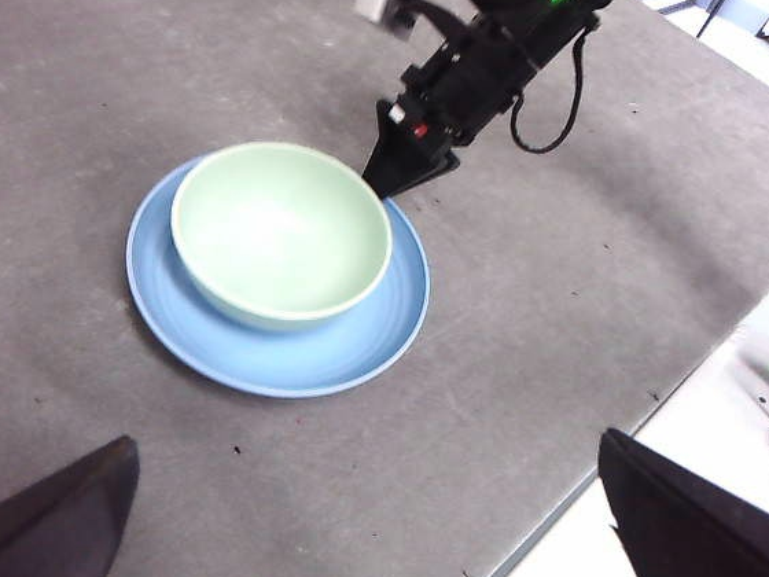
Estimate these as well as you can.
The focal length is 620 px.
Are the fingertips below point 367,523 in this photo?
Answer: No
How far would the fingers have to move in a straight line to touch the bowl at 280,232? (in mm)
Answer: Around 359 mm
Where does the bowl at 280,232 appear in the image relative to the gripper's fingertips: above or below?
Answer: Above
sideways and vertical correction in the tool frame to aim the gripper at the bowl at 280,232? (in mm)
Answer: Left 69 mm and down 45 mm
